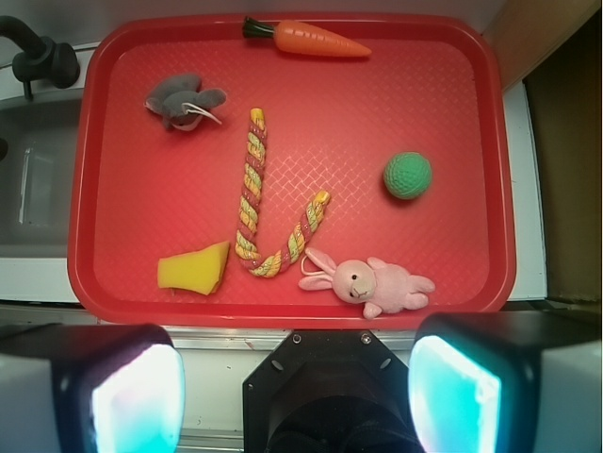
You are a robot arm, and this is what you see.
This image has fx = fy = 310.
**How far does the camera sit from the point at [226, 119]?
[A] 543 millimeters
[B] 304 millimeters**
[B] 304 millimeters

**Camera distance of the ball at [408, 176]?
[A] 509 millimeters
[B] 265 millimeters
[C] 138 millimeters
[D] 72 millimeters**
[B] 265 millimeters

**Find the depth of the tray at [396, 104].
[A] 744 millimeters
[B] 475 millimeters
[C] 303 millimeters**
[C] 303 millimeters

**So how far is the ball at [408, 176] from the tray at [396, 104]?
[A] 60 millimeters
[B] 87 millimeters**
[B] 87 millimeters

